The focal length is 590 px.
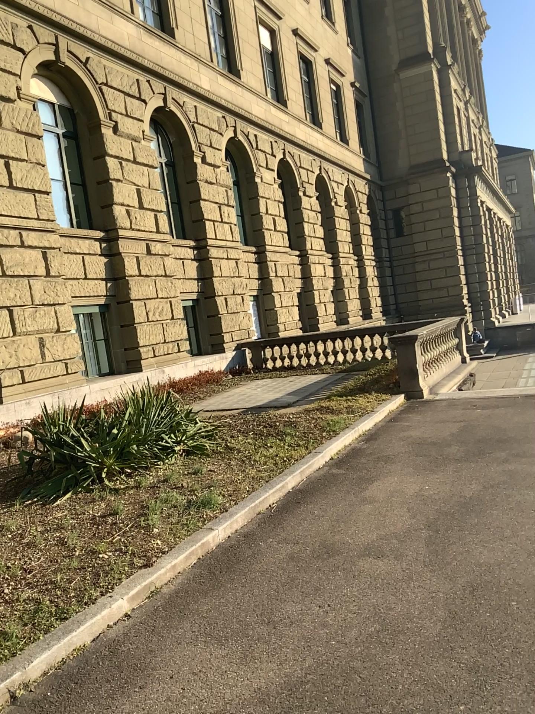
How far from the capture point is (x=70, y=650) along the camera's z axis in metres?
2.97

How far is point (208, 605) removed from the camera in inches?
131

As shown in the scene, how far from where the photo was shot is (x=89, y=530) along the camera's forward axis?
4402mm

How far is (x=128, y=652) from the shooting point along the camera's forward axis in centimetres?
291

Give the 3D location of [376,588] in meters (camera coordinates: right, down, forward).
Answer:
(0.61, 1.33, 3.29)

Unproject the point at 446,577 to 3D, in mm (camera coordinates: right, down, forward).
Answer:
(1007, 1277, 3312)

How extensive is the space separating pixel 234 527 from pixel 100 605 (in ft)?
4.31

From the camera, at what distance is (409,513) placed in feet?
14.4

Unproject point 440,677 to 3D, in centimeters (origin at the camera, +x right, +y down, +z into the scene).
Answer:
(72, 136, 245)

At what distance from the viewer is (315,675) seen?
8.39 feet

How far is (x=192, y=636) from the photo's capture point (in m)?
3.01

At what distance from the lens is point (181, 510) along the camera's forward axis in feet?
15.5

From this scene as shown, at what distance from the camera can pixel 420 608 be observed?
3014mm

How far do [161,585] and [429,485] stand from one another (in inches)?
94.6
